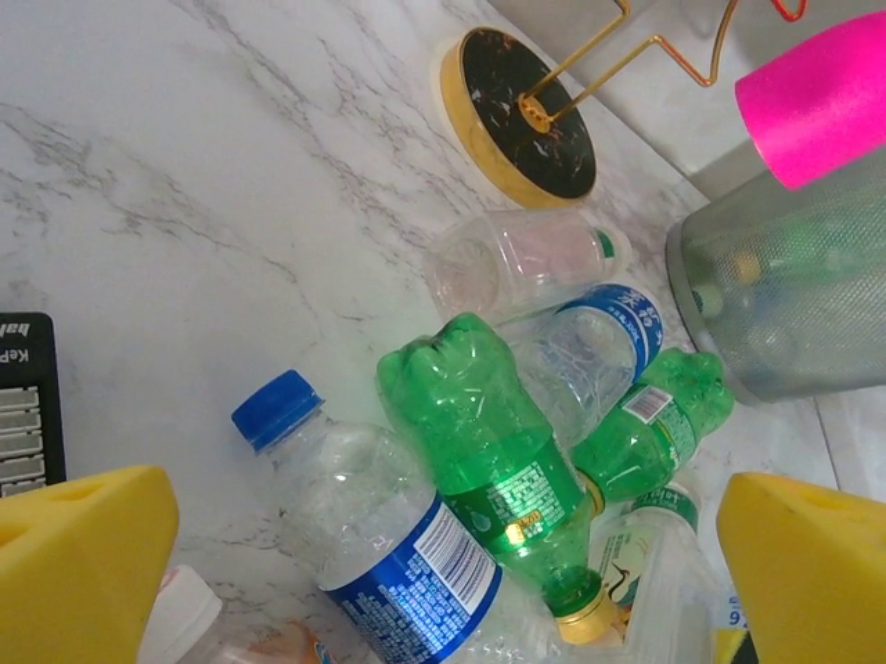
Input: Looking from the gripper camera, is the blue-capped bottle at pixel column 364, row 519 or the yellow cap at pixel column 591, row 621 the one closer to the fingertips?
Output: the blue-capped bottle
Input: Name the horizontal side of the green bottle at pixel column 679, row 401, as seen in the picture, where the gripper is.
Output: left
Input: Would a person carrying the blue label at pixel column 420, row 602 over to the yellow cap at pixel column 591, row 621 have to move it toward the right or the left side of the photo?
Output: right
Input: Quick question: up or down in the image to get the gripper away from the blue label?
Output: up
